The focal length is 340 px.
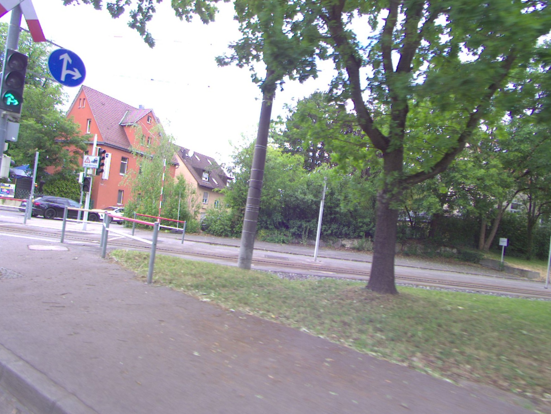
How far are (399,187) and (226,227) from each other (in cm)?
1554

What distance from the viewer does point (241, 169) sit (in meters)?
21.7

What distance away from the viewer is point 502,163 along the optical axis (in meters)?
20.4

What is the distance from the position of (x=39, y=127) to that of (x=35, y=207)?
10.2m

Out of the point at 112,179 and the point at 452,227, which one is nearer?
the point at 452,227

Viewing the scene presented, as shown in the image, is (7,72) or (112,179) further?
(112,179)

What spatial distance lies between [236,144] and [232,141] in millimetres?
715

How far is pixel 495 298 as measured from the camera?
321 inches

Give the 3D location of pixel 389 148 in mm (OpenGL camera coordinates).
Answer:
(2110, 1041, -6344)

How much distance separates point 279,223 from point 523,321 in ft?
56.7

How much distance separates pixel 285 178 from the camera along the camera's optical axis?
22089 millimetres

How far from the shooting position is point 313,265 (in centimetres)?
1219

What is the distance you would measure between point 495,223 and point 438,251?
13.8 ft

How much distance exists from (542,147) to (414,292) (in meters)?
4.93

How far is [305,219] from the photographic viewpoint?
2260 cm

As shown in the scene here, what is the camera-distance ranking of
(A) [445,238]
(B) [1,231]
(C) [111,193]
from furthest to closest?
(C) [111,193]
(A) [445,238]
(B) [1,231]

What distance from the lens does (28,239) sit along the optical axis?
8.95 metres

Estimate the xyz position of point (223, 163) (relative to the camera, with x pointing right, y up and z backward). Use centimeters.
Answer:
(-358, 288, -2333)

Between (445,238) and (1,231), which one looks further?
(445,238)

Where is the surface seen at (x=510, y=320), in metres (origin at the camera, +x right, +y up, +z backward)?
(3.93, -1.83, -5.70)

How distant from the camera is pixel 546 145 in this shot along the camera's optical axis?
3.25 m

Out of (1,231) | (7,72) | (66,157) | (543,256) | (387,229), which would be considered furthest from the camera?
(66,157)

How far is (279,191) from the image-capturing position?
22409 mm
